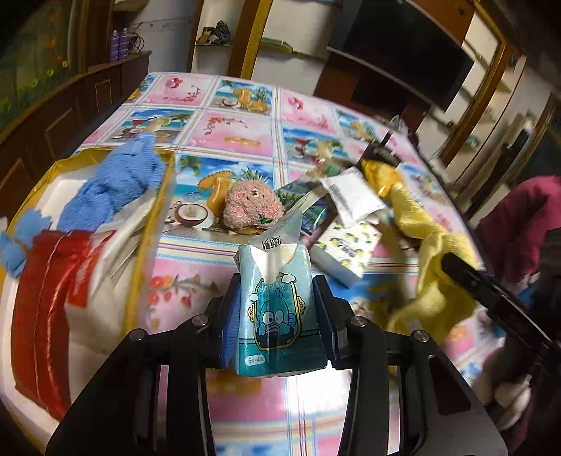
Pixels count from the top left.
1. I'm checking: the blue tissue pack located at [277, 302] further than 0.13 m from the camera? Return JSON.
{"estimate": false}
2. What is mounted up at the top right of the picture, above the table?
It looks like a dark flat-screen television.
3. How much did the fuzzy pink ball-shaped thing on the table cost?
Can't tell from the photo.
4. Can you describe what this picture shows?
A black gripper is at a blue and white packet with a cartoon character on it, over a table with a colorful patterned cloth that also holds a yellow cloth, a fuzzy pink ball, other packets and a box of items on the left.
